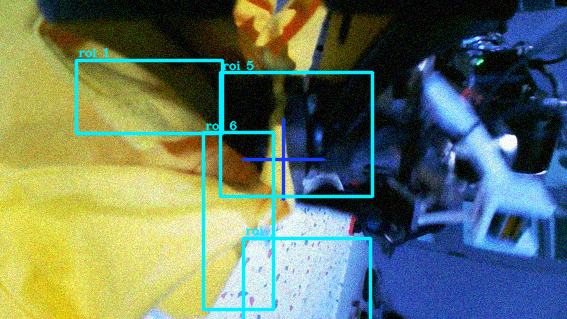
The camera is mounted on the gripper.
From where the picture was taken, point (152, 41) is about five centimetres away.
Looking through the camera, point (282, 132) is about nine centimetres away.
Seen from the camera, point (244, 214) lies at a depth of eleven centimetres.
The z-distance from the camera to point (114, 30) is five centimetres.
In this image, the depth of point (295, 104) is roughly nine centimetres.
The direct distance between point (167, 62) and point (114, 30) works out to one centimetre.
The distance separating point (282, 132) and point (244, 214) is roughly five centimetres.
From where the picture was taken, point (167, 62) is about five centimetres away.
